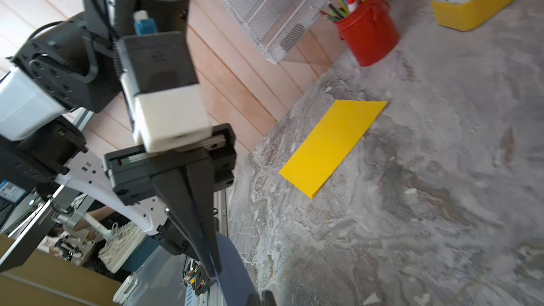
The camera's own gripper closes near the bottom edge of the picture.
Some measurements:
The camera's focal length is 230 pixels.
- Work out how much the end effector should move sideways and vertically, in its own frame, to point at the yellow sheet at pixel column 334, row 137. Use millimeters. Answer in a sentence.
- Aligning the claw with the yellow sheet at pixel column 334, row 137 in the tool frame takes 141mm right and 50mm down.
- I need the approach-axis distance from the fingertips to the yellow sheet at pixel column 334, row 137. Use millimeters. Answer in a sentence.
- The gripper's remaining advance to be level with the yellow sheet at pixel column 334, row 137 is 377mm.
